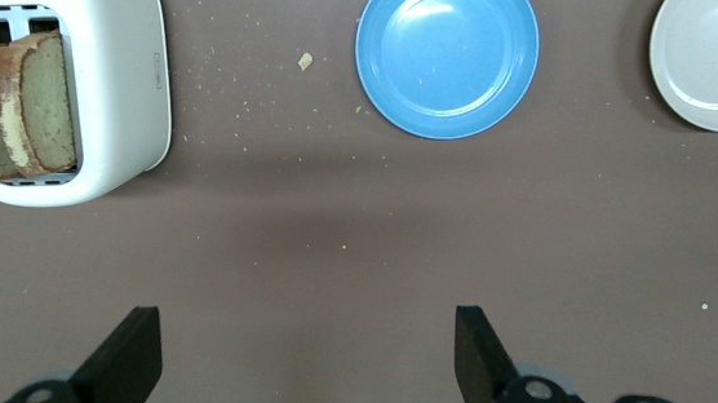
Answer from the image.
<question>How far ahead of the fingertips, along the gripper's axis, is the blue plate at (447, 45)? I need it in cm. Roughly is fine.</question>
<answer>40 cm</answer>
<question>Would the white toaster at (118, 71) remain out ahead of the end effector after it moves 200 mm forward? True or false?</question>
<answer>True</answer>
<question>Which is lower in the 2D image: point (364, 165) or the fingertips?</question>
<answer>The fingertips</answer>
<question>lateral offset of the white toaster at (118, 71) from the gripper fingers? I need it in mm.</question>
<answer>Left: 185 mm</answer>
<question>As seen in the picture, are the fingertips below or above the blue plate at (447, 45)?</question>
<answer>Below</answer>
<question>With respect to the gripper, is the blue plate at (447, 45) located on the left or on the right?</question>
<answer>Right</answer>
